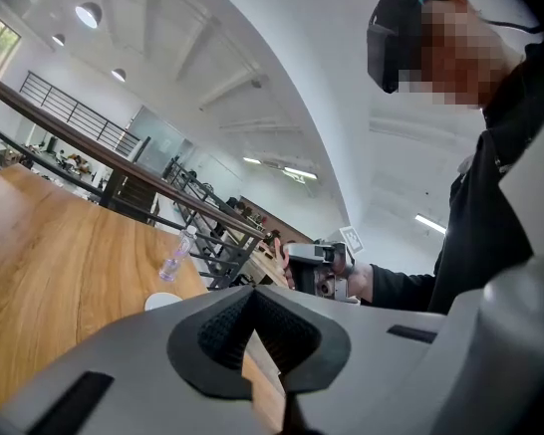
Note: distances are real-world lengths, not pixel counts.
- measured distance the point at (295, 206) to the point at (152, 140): 5997 millimeters
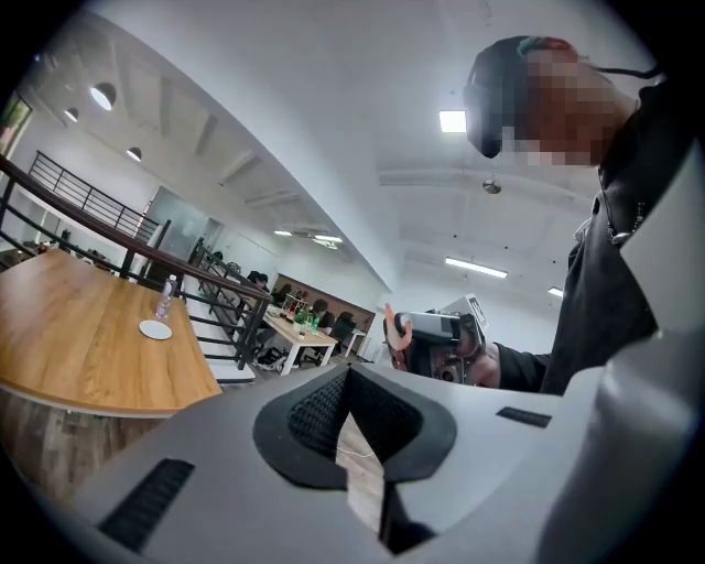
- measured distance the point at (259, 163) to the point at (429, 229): 4193 millimeters
